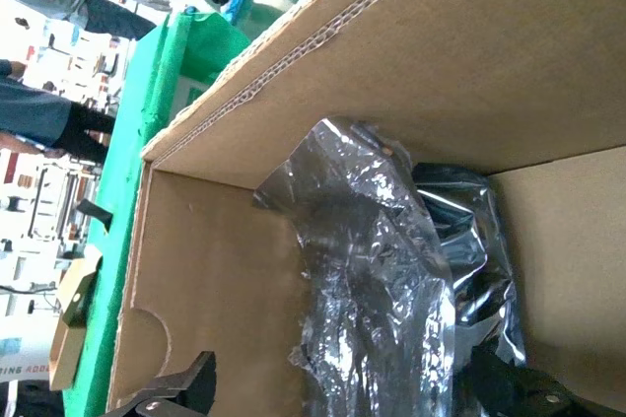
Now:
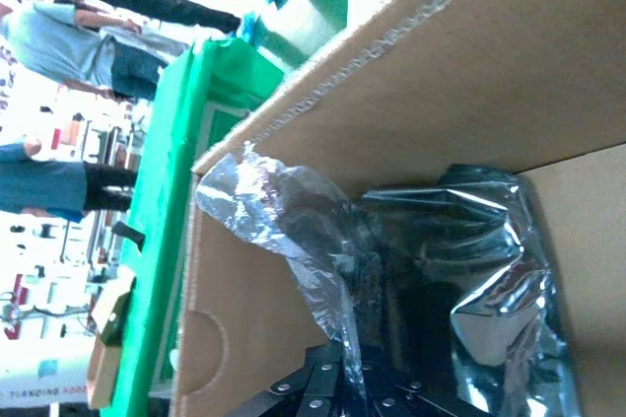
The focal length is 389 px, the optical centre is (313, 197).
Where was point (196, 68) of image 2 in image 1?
[170, 42]
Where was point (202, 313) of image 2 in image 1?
[144, 311]
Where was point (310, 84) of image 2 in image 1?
[252, 72]
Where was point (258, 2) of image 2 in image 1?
out of view
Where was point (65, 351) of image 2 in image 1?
[31, 329]
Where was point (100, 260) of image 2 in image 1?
[71, 236]
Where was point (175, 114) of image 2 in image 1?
[147, 90]
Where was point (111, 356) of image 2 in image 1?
[75, 337]
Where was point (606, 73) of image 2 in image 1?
[574, 79]
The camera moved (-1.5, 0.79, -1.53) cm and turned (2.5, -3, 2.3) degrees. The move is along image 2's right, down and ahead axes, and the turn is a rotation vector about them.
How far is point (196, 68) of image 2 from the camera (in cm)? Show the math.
In image 1: (170, 42)
Lens distortion: small
With the camera's turn undone = (170, 42) rotated by (-2.5, 3, -2.3) degrees = (189, 69)
Disparity in x = 189 − 196 = -7 px, too small to triangulate
Depth ≈ 100.8 cm
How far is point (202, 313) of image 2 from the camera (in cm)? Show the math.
In image 1: (144, 311)
Lens distortion: small
With the camera's turn undone = (144, 311) rotated by (-2.5, 3, -2.3) degrees = (170, 333)
Disparity in x = 170 − 202 = -32 px
Pixels from centre = 170 − 313 = -143 px
Depth = (focal length × move right − pixels from centre × move ahead) / disparity = (389 × (-1.5) − (-143) × (-1.53)) / (-32) = (-583.5 − 218.79) / (-32) = -802.29 / (-32) = 25.1 cm
